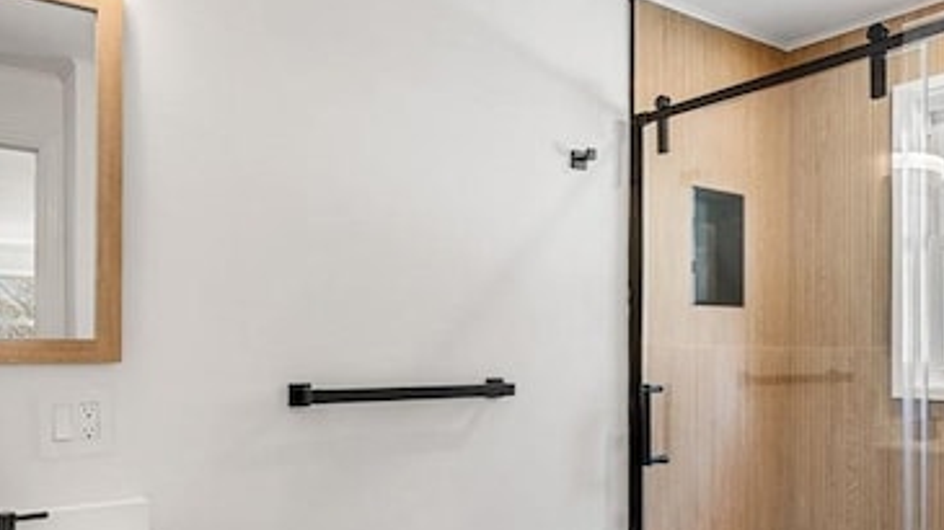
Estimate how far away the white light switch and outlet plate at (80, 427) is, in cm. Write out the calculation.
Edge pixels: (40, 426), (112, 426)
True span ≈ 14.4 cm
Apparent span = 112 − 40 = 72 px
Focal length ≈ 840 px
Depth = focal length × true span ÷ apparent span = 840 × 14.4 ÷ 72 = 168.0 cm
